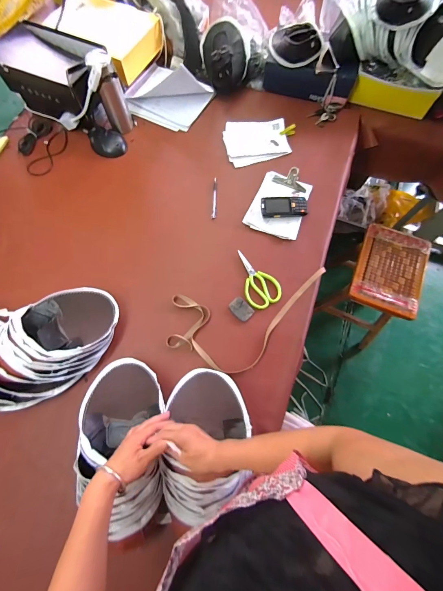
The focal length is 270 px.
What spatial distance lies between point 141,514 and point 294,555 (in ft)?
1.604

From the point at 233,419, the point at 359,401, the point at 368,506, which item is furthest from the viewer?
the point at 359,401

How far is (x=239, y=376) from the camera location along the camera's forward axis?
0.736 meters

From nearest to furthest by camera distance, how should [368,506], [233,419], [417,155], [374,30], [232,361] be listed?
[368,506], [233,419], [232,361], [374,30], [417,155]

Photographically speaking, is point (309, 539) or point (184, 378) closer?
point (309, 539)

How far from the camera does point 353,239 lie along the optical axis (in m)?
1.684

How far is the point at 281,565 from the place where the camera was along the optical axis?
8.44 inches

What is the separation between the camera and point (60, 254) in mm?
810

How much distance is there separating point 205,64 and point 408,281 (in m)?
1.138

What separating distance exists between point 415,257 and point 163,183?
3.234 feet

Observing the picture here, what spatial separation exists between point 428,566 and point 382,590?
3.2cm

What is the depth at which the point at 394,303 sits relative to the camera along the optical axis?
1003 mm

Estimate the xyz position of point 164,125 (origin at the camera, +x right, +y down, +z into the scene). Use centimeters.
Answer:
(-21.6, -64.0, 103.5)

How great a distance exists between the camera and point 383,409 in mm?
1435

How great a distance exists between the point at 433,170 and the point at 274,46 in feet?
2.619

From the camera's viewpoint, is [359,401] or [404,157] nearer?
[404,157]

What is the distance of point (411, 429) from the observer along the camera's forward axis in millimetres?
1470

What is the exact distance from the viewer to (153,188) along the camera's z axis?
3.024ft

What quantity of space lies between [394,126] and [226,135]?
65.3 cm

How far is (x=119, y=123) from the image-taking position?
0.993 meters

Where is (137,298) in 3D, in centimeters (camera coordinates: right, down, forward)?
(-24.7, 1.0, 80.0)

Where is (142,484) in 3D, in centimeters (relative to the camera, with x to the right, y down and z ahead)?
(-16.5, 39.6, 57.4)

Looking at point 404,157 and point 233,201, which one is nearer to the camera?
point 233,201
